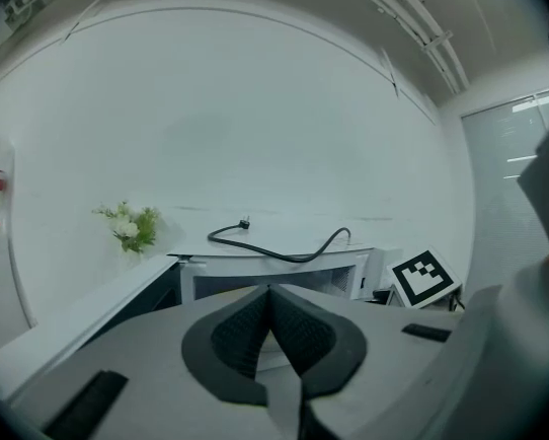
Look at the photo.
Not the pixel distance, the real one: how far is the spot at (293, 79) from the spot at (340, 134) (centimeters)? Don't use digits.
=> thirty-six centimetres
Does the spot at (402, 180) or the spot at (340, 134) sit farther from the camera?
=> the spot at (402, 180)
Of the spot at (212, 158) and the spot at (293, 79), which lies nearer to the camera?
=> the spot at (212, 158)
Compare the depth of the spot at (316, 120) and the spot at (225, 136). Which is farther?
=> the spot at (316, 120)
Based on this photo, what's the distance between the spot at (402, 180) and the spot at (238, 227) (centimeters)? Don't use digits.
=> one hundred eight centimetres
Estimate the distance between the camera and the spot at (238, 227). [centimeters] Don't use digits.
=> forty-eight centimetres
